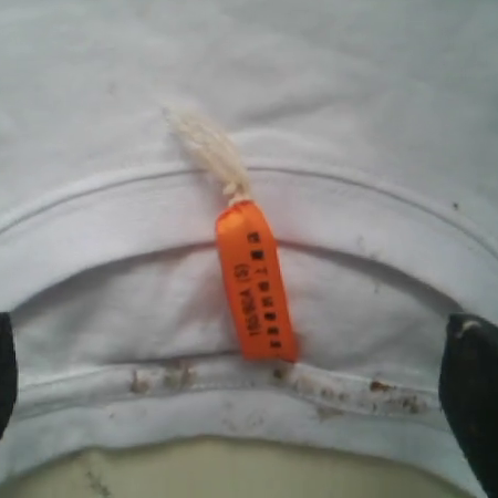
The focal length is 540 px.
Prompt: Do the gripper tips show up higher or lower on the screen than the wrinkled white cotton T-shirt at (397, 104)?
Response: lower

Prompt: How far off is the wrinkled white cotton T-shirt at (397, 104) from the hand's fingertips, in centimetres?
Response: 7.2 centimeters

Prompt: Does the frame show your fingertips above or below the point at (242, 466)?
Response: above

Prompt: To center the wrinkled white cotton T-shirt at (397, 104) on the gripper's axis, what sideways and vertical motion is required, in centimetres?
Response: right: 4.1 centimeters, up: 4.8 centimeters

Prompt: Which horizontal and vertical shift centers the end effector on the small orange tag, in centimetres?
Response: right: 0.5 centimeters, up: 0.9 centimeters

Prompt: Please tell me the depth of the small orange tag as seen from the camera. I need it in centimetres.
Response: 12.8 centimeters

